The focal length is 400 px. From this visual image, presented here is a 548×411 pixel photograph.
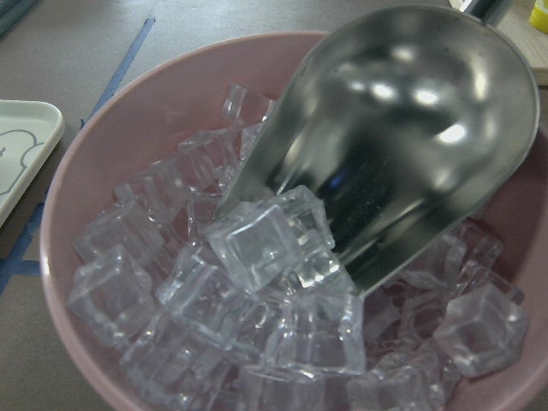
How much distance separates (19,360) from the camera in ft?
0.67

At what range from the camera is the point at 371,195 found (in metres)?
0.17

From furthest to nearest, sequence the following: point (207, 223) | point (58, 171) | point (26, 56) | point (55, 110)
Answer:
point (26, 56), point (55, 110), point (207, 223), point (58, 171)

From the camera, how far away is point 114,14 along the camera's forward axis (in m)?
0.45

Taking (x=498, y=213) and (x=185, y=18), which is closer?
(x=498, y=213)

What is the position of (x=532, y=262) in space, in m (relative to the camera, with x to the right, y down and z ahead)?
(0.101, 0.021, 0.156)

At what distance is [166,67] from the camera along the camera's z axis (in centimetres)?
20.6

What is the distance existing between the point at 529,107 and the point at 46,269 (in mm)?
190

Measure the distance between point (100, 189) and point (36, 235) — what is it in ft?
0.34

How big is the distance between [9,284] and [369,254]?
0.21 m

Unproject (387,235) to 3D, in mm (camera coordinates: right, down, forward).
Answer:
(48, 12, 170)

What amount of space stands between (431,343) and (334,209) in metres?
0.07

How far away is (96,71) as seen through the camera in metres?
0.38

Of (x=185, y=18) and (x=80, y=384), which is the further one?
(x=185, y=18)

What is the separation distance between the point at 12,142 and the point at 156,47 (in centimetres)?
16.9

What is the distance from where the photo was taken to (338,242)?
17.3 centimetres

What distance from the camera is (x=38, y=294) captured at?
22.9 cm

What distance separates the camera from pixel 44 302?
0.740ft

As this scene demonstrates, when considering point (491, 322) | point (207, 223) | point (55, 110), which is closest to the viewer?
point (491, 322)

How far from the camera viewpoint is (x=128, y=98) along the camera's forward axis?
0.20 m

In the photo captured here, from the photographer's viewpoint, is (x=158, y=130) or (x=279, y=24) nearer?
(x=158, y=130)

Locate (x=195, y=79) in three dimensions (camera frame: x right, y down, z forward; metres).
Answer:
(-0.043, -0.070, 0.217)

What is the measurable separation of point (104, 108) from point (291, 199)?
0.10 metres
